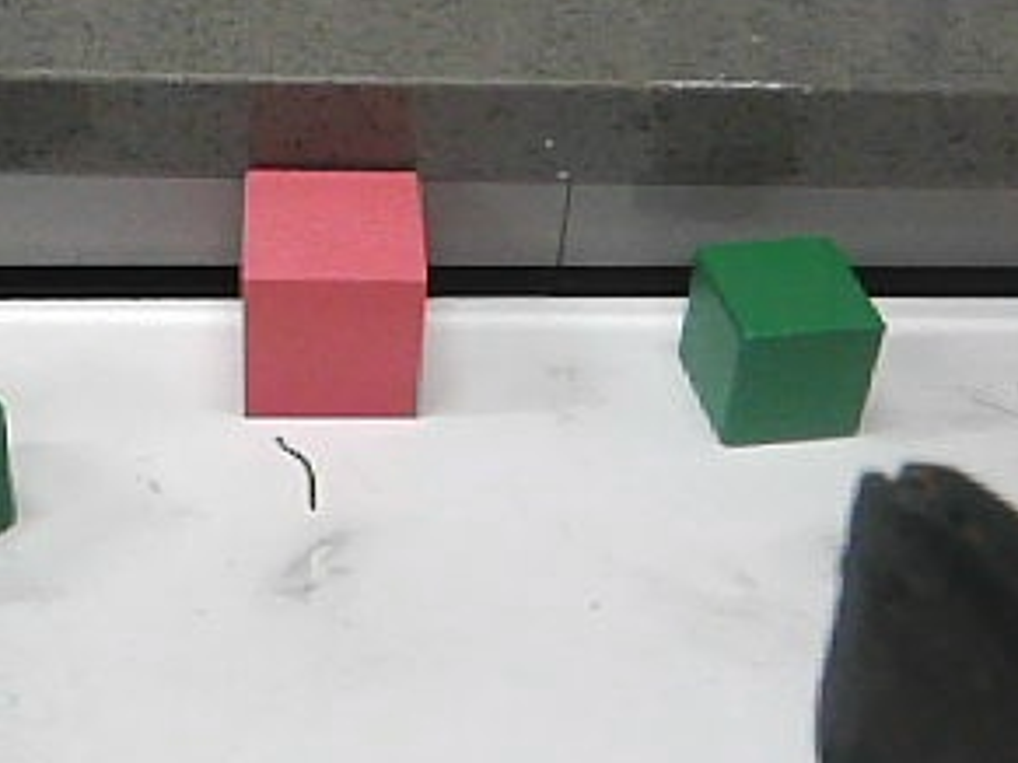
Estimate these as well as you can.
To tow the pink cube at (337, 239) toward the nearer side edge of the picture, do you pull it left? -> yes
Suppose someone rolled the green cube at (781, 320) directly at the pink cube at (337, 239). Would it head toward the left or right of the photo? -> left
